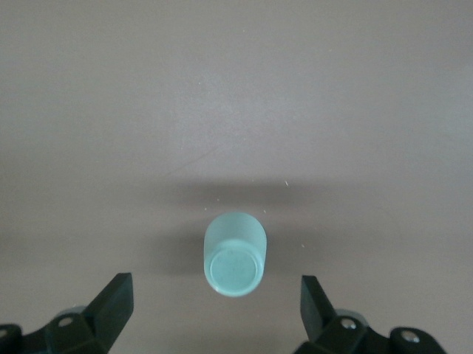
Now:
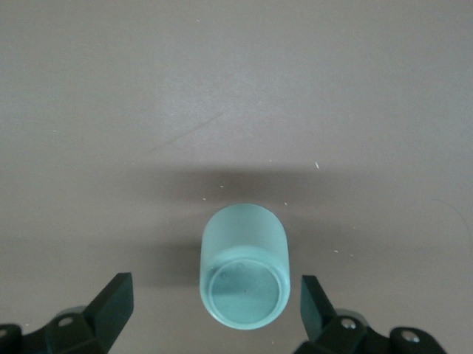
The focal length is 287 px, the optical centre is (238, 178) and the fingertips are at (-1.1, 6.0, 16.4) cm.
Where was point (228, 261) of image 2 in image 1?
[223, 249]
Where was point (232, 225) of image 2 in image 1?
[226, 226]
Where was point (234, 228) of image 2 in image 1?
[228, 227]
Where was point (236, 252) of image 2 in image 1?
[228, 244]
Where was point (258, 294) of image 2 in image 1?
[242, 272]
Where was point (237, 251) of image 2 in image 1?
[229, 243]
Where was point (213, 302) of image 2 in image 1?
[213, 276]
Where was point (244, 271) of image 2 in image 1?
[233, 256]
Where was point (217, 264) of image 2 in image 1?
[215, 251]
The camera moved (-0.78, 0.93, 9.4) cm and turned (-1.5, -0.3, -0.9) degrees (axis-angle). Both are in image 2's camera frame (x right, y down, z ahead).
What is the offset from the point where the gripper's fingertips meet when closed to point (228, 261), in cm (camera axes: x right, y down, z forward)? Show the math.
Same point in image 1: (223, 249)
Lens distortion: small
Corrected for the turn = (223, 249) rotated by (1.5, 0.3, 0.9) degrees = (224, 241)
Disparity in y = 241 - 261 = -20 px
Pixels from centre = 241 - 178 = 63 px
Depth = (focal length · move down - pixels from centre · move ahead) / disparity = (287 · 0.93 - 63 · 9.4) / (-20) = (266.91 - 592.2) / (-20) = -325.29 / (-20) = 16.3 cm
Right of the camera = (x - centre x) · depth / focal length = (228 - 238) · 16.3 / 287 = -0.6 cm
Down from the camera = (y - centre y) · depth / focal length = (261 - 178) · 16.3 / 287 = 4.7 cm
Offset = (right, down, depth) - fingertips = (-0.6, 4.7, 16.3) - (-1.1, 6.0, 16.4) = (0.5, -1.3, -0.1) cm
Between the fingers? maybe
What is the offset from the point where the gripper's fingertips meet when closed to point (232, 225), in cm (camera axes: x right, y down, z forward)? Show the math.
Same point in image 1: (226, 226)
Lens distortion: small
Corrected for the turn = (226, 226) rotated by (1.5, 0.3, 0.9) degrees = (227, 218)
Disparity in y = 218 - 225 = -7 px, too small to triangulate
Depth by eye ≈ 20.9 cm
Right of the camera = (x - centre x) · depth / focal length = (232 - 238) · 20.9 / 287 = -0.4 cm
Down from the camera = (y - centre y) · depth / focal length = (225 - 178) · 20.9 / 287 = 3.4 cm
Offset = (right, down, depth) - fingertips = (-0.4, 3.4, 20.9) - (-1.1, 6.0, 16.4) = (0.7, -2.6, 4.5) cm
Between the fingers? no
